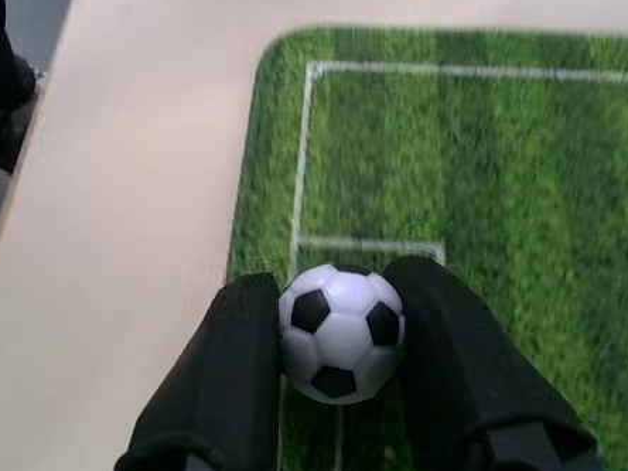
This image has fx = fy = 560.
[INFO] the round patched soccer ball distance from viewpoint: 81 millimetres
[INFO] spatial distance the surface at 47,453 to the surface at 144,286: 36 millimetres
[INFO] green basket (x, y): Not in frame
